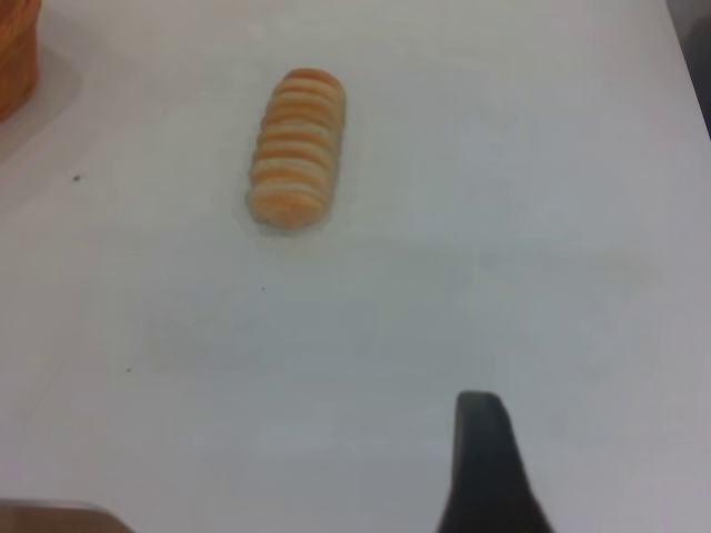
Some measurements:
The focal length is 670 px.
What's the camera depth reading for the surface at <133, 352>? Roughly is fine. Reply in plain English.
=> The depth is 45 centimetres.
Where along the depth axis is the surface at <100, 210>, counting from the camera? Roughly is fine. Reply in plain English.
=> Around 50 centimetres.
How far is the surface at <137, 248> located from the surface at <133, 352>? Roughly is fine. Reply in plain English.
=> 8 centimetres
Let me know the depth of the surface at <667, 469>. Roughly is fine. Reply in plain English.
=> The depth is 42 centimetres.
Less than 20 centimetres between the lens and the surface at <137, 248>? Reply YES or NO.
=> NO
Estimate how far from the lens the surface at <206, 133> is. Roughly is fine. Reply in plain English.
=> 54 centimetres or so.
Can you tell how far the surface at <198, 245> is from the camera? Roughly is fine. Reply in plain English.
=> The surface at <198, 245> sits about 49 centimetres away.
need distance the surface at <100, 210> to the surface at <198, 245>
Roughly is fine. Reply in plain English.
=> Estimated: 8 centimetres.
